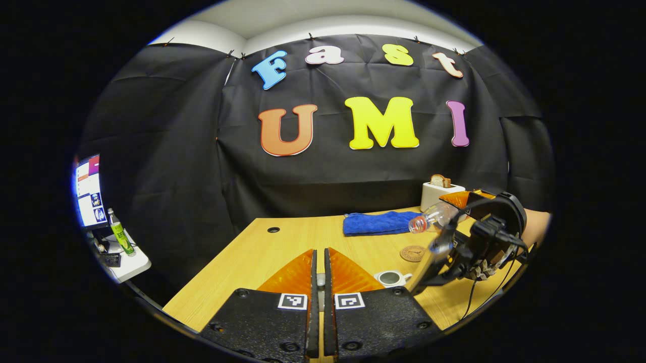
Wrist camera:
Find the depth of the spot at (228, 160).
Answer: 73.2 cm
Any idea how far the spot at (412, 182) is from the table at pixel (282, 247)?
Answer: 63.6 cm
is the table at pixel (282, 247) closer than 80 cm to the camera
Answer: yes
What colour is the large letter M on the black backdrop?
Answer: The large letter M is yellow.
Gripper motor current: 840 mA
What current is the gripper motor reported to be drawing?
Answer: The gripper motor is reported to be drawing 840 mA.
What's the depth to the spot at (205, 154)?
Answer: 62.8 cm
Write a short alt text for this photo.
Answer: Fisheye view of a gripper over a wooden table, with colourful letters on a black curtain behind it.
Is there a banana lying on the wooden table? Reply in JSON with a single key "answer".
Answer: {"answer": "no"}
